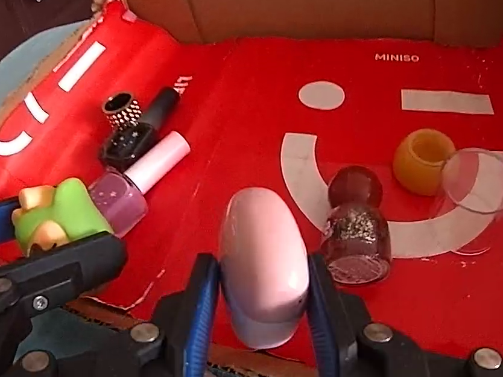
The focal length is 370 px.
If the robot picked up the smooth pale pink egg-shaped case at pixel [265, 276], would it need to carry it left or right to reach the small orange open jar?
right
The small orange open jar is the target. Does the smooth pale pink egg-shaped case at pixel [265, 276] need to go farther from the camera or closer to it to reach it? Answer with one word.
farther
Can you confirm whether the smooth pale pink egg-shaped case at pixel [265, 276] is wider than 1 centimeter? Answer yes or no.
yes
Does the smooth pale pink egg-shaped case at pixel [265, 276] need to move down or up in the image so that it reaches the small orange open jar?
up
